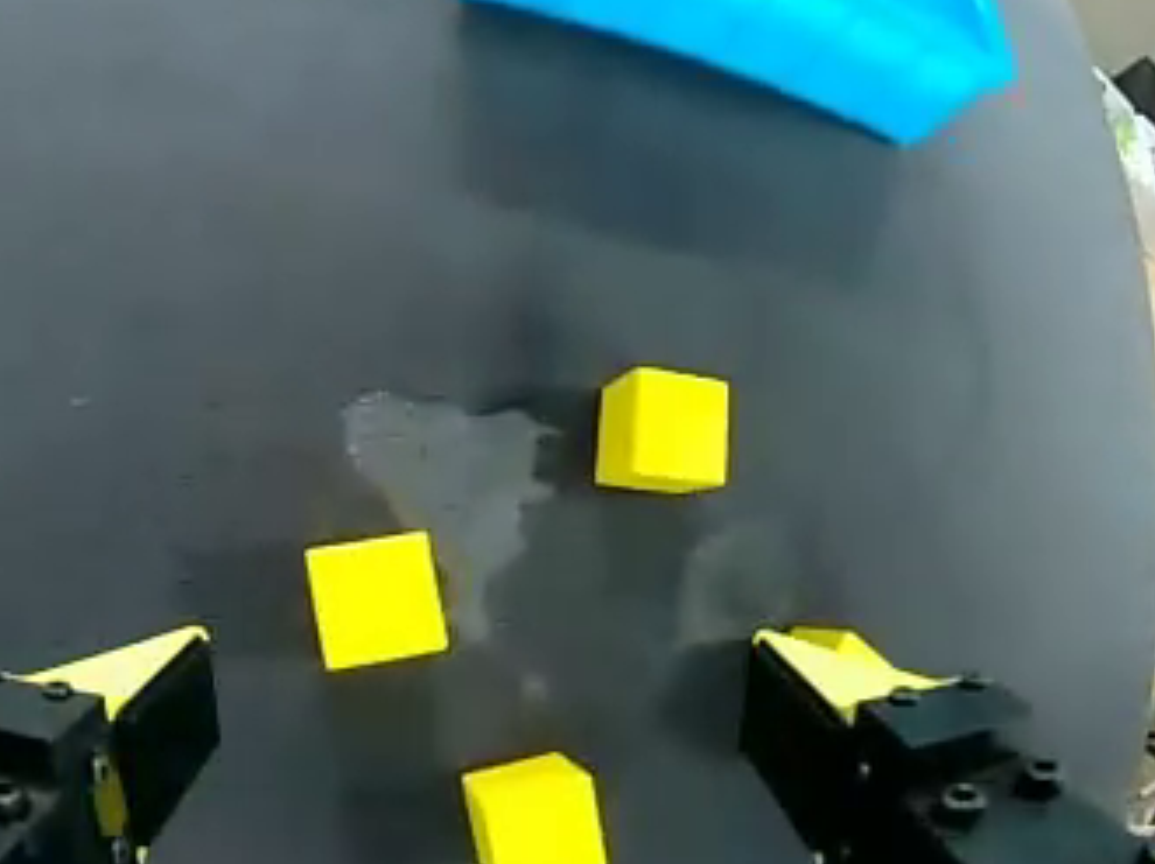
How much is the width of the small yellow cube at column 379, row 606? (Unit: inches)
Measured across, the small yellow cube at column 379, row 606 comes to 1.2 in.
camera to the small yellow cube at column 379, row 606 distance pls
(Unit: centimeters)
The depth of the small yellow cube at column 379, row 606 is 17.3 cm.
